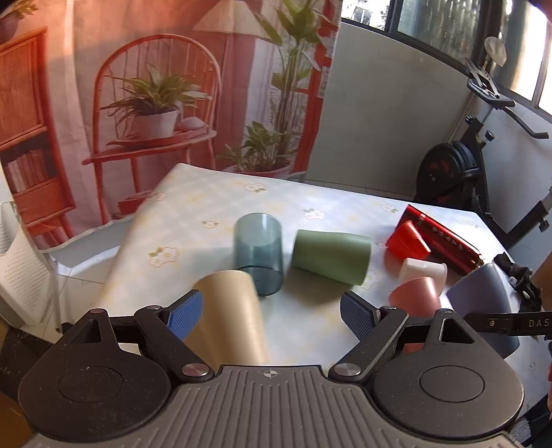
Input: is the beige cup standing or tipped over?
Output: The beige cup is standing on the table.
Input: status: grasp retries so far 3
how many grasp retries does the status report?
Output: 3 retries
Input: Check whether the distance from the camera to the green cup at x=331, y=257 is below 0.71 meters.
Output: Yes
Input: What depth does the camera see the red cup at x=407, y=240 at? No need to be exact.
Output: 0.39 meters
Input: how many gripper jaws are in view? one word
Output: Two
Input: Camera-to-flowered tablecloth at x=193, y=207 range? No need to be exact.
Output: 0.45 meters
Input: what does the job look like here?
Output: The gripper seems to be picking up or sorting cups on a table.
